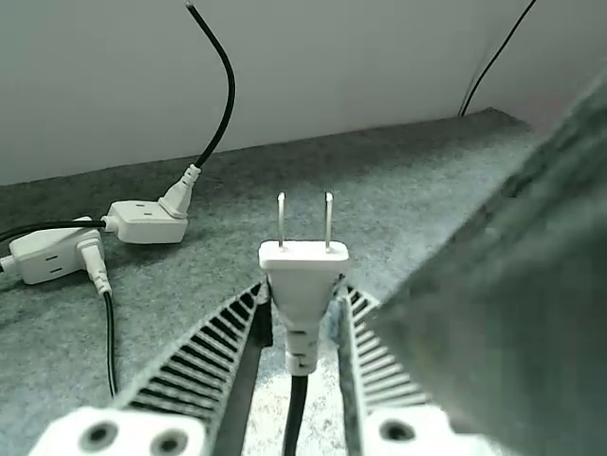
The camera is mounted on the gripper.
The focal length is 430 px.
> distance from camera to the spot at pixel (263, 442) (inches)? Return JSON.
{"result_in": 8}
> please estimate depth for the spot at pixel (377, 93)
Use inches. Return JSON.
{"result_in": 21}
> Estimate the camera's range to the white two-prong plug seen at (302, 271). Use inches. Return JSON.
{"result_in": 5}
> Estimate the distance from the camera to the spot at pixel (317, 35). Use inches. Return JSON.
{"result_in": 17}
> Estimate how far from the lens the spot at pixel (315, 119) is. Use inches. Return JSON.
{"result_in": 20}
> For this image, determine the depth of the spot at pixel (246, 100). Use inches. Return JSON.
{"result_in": 17}
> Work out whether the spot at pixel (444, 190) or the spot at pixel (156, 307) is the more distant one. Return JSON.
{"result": "spot at pixel (444, 190)"}
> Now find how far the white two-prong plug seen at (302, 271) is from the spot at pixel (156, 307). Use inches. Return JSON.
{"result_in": 7}
